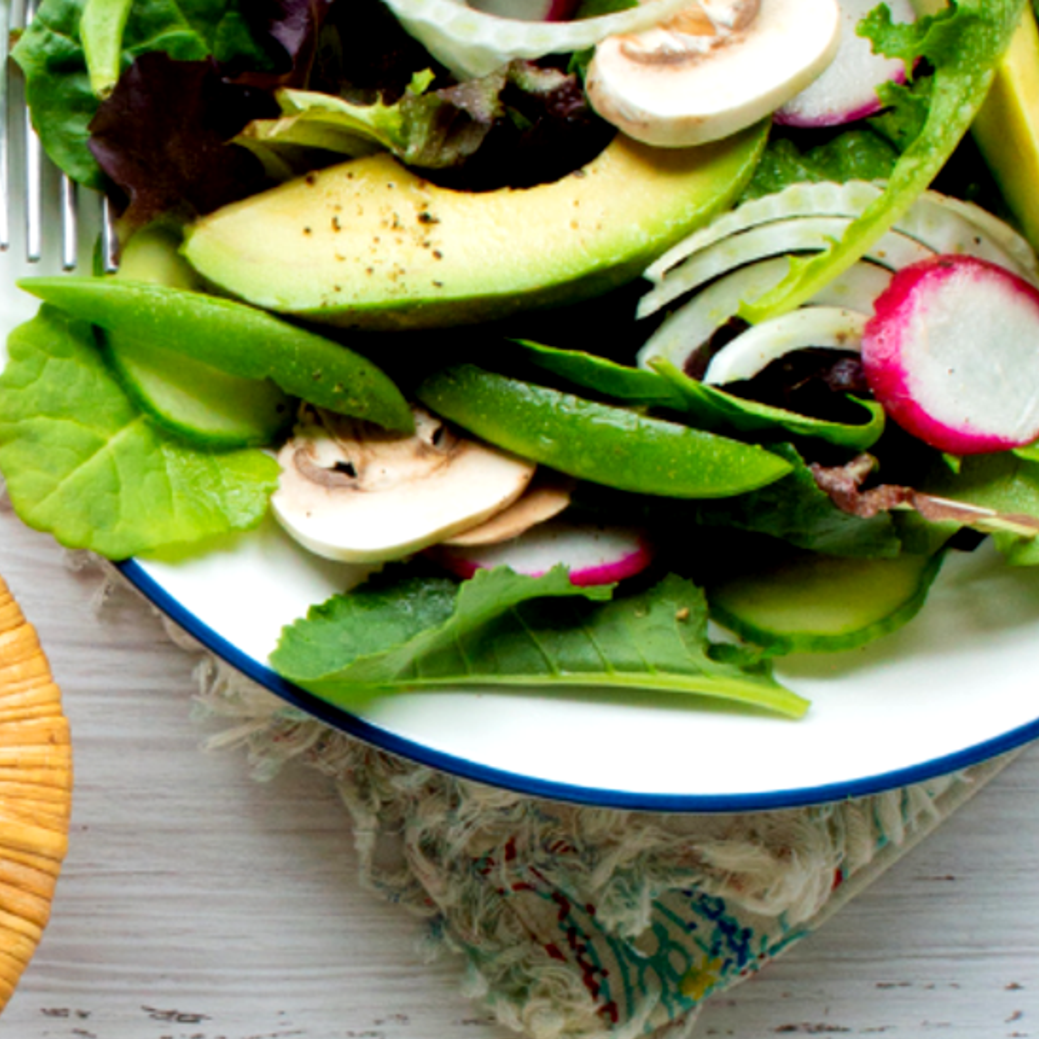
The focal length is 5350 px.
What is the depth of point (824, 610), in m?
0.849
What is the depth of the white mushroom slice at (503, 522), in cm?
85.0
